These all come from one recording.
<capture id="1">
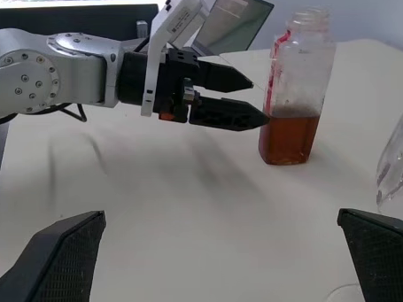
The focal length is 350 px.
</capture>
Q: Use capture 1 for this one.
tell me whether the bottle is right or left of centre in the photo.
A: right
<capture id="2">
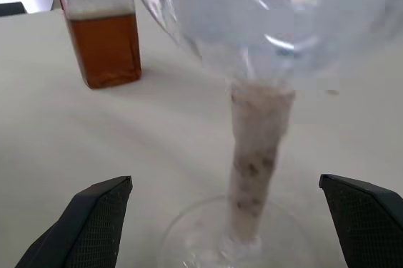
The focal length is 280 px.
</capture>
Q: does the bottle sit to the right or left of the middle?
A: left
